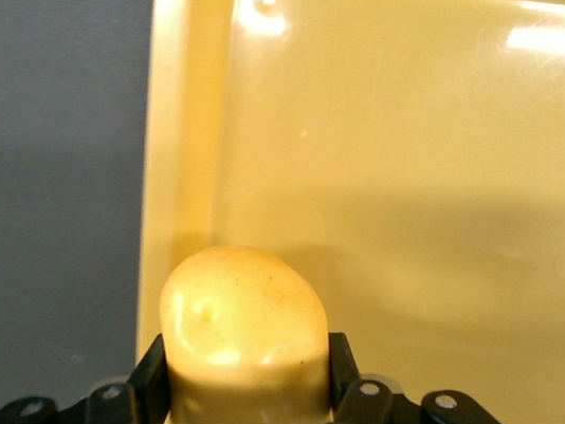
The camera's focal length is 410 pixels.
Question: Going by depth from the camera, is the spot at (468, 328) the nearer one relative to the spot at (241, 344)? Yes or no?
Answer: no

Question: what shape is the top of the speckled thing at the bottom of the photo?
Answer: smooth and rounded

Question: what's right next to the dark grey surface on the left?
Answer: the big yellow tray is right beside it.

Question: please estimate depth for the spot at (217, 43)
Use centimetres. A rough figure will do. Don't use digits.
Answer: seventeen centimetres

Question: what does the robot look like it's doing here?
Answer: gripping a yellow object

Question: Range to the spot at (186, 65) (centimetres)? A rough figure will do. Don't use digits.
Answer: sixteen centimetres

